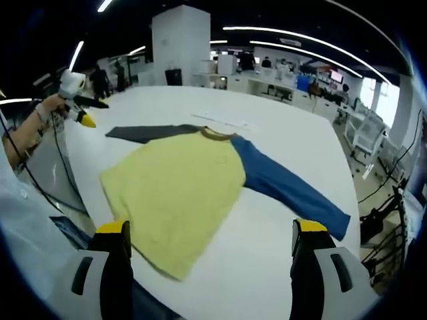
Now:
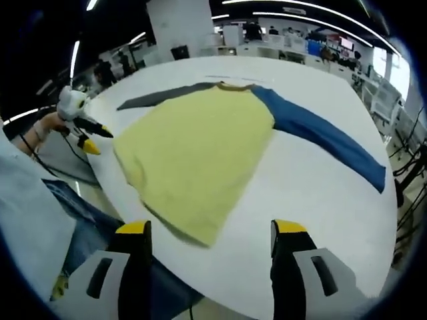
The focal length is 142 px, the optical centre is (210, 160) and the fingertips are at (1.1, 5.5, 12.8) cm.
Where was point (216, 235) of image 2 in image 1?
[186, 272]
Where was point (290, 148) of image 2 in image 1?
[255, 207]
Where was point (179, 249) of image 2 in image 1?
[157, 279]
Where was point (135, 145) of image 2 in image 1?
[122, 184]
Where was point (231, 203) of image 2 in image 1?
[200, 249]
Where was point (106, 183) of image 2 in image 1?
[94, 213]
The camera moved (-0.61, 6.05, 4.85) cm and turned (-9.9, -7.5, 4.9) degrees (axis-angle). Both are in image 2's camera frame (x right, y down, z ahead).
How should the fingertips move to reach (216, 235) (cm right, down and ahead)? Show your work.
Match in image 1: (186, 272)
Lens distortion: too large to triangulate
Estimated depth ≈ 14.7 cm
Right of the camera ≈ 0.6 cm
Down from the camera ≈ 8.7 cm
From the fingertips = (right, down, depth) - fingertips = (0.6, 8.7, 14.7) - (1.1, 5.5, 12.8) = (-0.5, 3.2, 1.9) cm
If I closed now, would that point be between the fingertips? no
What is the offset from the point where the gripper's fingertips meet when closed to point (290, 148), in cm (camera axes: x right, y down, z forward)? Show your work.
Match in image 1: (255, 207)
Lens distortion: too large to triangulate
Estimated depth ≈ 21.5 cm
Right of the camera ≈ 13.7 cm
Down from the camera ≈ -2.0 cm
From the fingertips = (right, down, depth) - fingertips = (13.7, -2.0, 21.5) - (1.1, 5.5, 12.8) = (12.6, -7.5, 8.7) cm
If I closed now, would that point be between the fingertips? no
